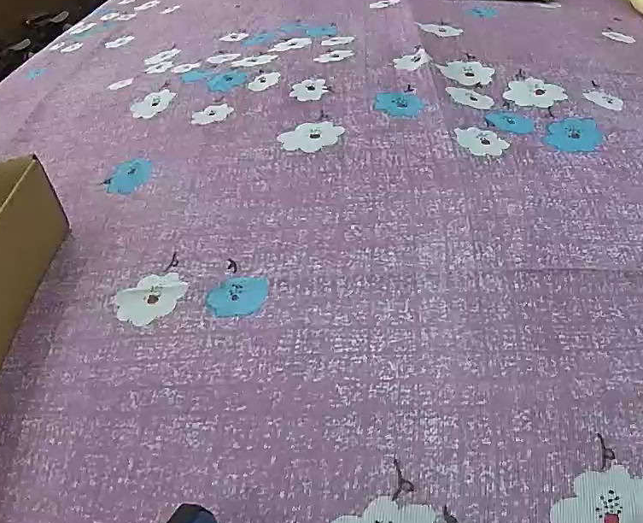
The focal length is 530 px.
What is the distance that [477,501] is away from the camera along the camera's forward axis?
0.105 m

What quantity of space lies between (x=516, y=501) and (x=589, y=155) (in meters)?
0.142

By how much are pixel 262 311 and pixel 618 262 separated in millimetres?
112

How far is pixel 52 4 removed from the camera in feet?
4.237

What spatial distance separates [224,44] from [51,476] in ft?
0.933

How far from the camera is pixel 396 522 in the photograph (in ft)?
0.346

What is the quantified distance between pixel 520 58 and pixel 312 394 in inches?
8.41

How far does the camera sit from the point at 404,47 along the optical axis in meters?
0.274

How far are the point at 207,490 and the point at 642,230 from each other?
0.519 ft

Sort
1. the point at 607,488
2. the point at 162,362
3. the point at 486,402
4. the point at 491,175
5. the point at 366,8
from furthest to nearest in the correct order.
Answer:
the point at 366,8 → the point at 491,175 → the point at 162,362 → the point at 486,402 → the point at 607,488

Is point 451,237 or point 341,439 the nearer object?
point 341,439

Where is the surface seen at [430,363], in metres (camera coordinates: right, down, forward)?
(0.028, 0.027, 0.133)

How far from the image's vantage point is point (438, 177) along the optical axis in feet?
0.613

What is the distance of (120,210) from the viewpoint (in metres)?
0.212

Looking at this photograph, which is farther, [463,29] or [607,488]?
[463,29]

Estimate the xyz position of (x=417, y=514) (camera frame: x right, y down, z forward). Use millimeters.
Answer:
(20, 56, 106)

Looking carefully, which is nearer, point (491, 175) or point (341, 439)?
point (341, 439)

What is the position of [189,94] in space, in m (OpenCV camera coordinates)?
(-0.076, -0.094, 0.277)

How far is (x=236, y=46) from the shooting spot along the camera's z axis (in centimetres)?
32.1

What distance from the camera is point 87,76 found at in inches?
13.66

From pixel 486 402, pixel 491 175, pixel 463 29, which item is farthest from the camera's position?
pixel 463 29

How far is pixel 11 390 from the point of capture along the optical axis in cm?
15.6
